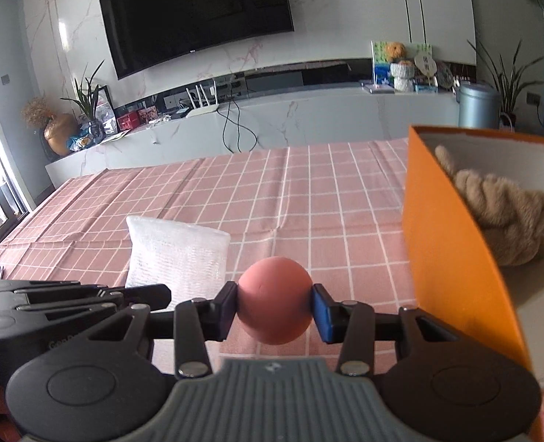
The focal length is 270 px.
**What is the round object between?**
The round reddish-pink object is between the two black gripper fingers.

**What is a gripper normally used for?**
It is used to grasp, hold and move objects.

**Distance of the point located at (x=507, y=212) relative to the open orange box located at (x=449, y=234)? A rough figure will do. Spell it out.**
four centimetres

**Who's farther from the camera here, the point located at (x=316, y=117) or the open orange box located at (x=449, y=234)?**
the point located at (x=316, y=117)

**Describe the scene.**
A black gripper holds a round reddish-pink object above a wooden table. An open orange-sided box with something brown and fuzzy inside is on the right, and a white piece of material is on the left. Potted plants and a dark screen are in the background.

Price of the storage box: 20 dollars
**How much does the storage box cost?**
20 dollars

